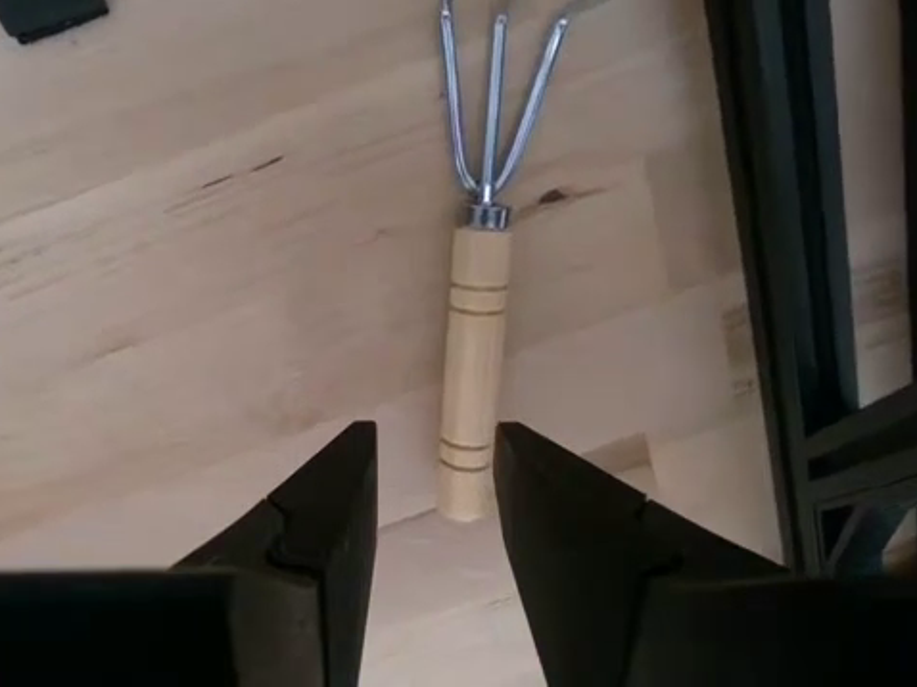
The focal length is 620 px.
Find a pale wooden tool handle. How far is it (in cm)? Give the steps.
Pixel: (482, 246)
Endpoints: (461, 521), (483, 230)
Size in the image = √((483 - 461)² + (521 - 230)²) = 292 px
Actual size ≈ 9.1 cm
Distance = focal length × actual size / size in the image = 620 × 9.1 / 292 = 19.3 cm
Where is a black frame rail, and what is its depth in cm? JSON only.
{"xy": [887, 457], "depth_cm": 16.9}
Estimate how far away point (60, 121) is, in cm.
17.2
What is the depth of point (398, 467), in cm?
21.7
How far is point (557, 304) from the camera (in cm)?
20.1
